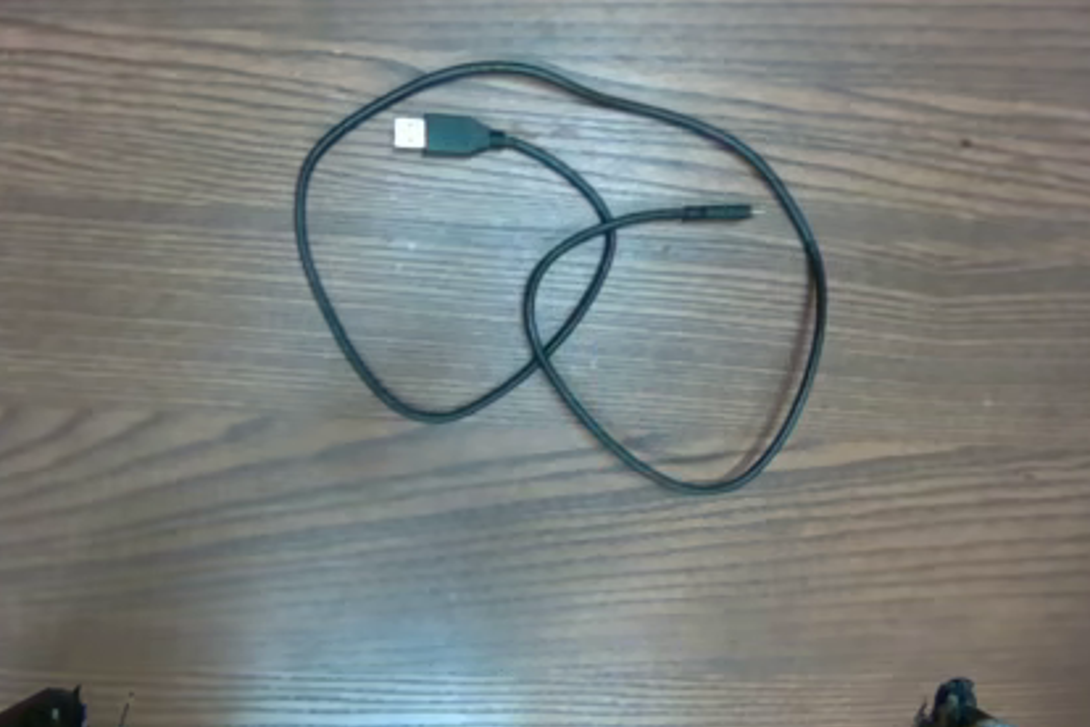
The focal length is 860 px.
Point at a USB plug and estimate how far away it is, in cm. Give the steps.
Location: (446, 135)
Edges: (396, 130), (504, 139)
Size in the image = √((504 - 396)² + (139 - 130)²) = 108 px
True size ≈ 4.7 cm
Depth = focal length · true size / size in the image = 860 · 4.7 / 108 = 37.4 cm
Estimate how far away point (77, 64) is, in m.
0.36
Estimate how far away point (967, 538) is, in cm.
42.4
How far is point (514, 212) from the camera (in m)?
0.38
